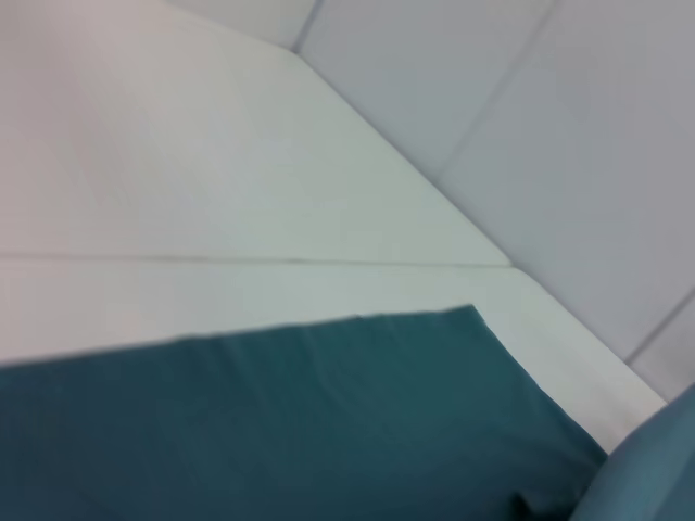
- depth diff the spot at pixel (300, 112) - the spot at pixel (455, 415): 437 mm.
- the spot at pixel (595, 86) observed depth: 907 mm.
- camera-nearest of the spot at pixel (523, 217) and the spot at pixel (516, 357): The spot at pixel (516, 357).
